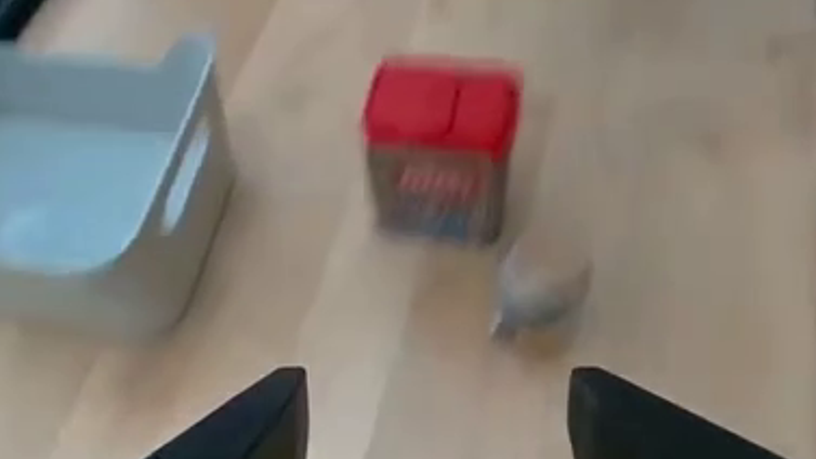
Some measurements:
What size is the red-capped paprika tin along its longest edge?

8.5 centimetres

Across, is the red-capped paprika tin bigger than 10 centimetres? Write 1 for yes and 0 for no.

0

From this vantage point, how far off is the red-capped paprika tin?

29.6 centimetres

